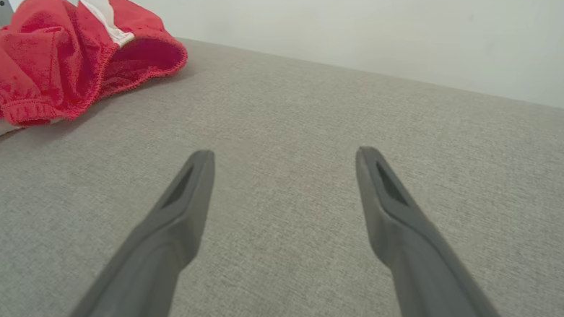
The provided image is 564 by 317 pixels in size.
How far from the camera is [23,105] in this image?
0.939 ft

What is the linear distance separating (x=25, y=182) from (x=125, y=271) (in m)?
0.263

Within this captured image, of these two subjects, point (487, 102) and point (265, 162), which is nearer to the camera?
point (265, 162)

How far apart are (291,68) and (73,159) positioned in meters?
0.229

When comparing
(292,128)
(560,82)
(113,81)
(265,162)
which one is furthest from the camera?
(560,82)

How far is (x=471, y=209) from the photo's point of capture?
208 mm

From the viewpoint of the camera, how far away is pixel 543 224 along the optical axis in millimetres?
195

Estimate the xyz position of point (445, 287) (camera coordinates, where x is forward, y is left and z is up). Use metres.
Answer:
(0.066, -0.031, -0.024)

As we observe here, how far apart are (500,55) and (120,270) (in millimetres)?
555

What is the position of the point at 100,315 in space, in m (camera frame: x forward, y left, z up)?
(0.063, 0.031, -0.027)

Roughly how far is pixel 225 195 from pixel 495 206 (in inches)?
6.67

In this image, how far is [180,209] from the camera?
3.46 inches

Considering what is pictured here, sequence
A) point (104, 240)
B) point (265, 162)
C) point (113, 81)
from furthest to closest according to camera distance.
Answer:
point (113, 81)
point (265, 162)
point (104, 240)

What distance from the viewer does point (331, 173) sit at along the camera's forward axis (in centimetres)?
24.4

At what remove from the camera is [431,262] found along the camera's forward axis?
2.80 inches

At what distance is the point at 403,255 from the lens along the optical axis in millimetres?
76

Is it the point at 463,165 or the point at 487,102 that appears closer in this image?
the point at 463,165

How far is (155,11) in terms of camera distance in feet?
2.545

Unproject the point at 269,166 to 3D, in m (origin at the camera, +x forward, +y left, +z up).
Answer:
(0.256, 0.008, -0.006)

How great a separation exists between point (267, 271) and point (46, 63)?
27.0 cm

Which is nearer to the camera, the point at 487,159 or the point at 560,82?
the point at 487,159

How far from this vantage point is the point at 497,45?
18.56 inches

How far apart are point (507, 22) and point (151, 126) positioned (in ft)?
1.523
